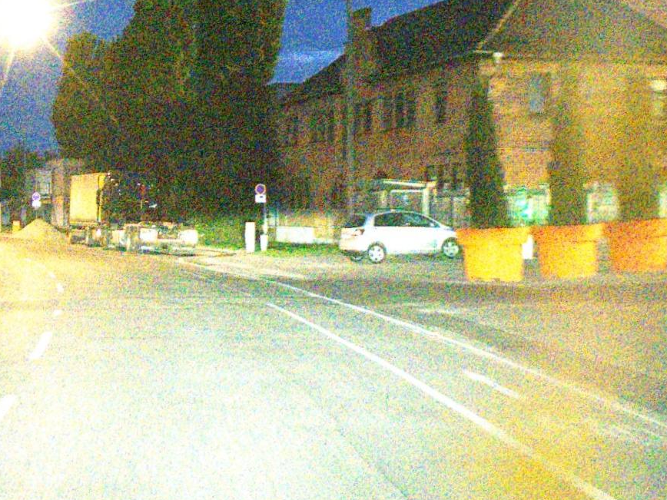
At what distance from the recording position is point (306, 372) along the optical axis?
40.9 ft

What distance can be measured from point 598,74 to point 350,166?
33.3 ft

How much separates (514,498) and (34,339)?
9949mm

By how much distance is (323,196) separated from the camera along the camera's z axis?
58.8 meters

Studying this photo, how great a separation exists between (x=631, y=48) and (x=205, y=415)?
40136 mm

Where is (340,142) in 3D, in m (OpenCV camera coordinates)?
(0.30, -4.68, 56.68)

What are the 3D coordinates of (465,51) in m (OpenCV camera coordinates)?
(4.70, -6.80, 44.99)

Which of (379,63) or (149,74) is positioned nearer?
(379,63)

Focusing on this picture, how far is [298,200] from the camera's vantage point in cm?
6283

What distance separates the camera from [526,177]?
45.3 m

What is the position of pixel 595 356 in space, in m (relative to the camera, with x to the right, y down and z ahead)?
(2.86, 1.12, 14.02)

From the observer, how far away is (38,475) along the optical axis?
7.20 meters

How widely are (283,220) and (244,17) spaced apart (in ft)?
34.4

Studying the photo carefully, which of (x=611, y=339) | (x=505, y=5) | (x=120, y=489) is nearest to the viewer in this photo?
(x=120, y=489)

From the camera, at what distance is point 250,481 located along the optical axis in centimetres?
721

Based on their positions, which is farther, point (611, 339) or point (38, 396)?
point (611, 339)

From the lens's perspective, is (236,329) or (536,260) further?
(536,260)

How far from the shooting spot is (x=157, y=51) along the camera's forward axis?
73887mm

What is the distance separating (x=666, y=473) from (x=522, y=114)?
1491 inches

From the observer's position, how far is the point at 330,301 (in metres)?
24.2

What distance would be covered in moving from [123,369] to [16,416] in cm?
318

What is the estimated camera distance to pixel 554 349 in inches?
587

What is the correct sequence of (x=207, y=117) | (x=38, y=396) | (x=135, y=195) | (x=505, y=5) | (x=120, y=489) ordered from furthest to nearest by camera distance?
1. (x=207, y=117)
2. (x=135, y=195)
3. (x=505, y=5)
4. (x=38, y=396)
5. (x=120, y=489)
